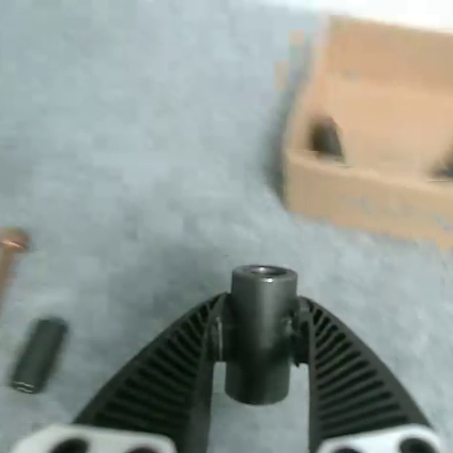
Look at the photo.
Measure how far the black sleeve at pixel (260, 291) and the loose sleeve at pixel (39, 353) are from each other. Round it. 16 cm.
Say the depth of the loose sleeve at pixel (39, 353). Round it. 21 cm.
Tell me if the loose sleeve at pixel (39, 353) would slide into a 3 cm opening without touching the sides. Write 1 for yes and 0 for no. 1
